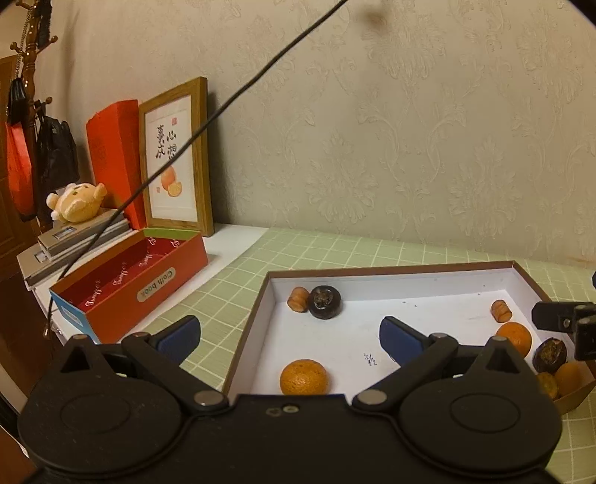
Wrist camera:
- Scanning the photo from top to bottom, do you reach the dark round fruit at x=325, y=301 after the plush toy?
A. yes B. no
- A.
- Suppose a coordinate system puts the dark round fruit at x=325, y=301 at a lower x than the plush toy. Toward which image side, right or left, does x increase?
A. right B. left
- B.
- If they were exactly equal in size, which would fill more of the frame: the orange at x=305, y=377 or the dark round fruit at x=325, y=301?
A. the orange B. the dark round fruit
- A.
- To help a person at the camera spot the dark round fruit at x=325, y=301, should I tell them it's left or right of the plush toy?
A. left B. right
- B.
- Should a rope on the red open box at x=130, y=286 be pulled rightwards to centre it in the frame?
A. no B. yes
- B.
